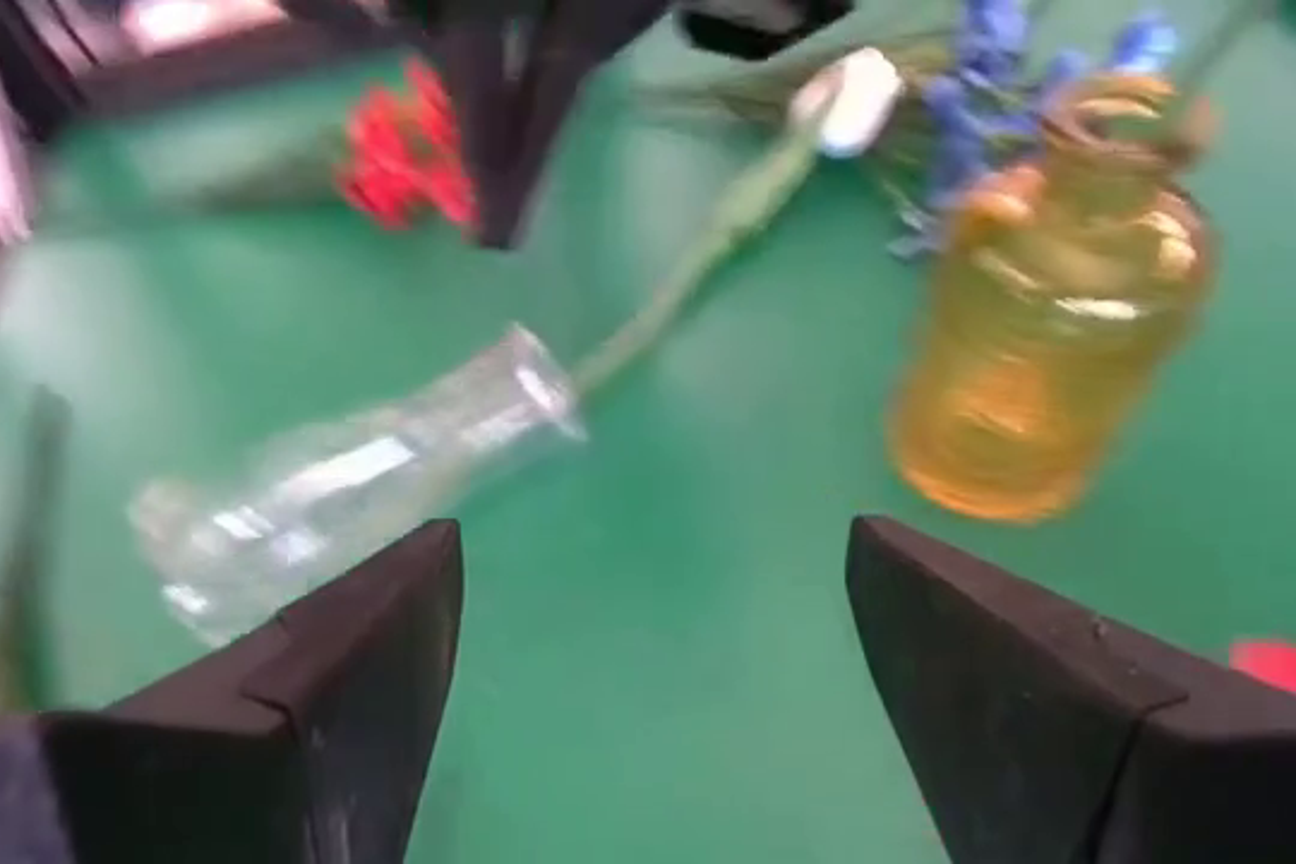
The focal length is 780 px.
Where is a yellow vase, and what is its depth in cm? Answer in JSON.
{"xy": [1074, 262], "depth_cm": 18.0}
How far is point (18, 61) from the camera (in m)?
0.498
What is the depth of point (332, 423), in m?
0.326
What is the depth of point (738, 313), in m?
0.323
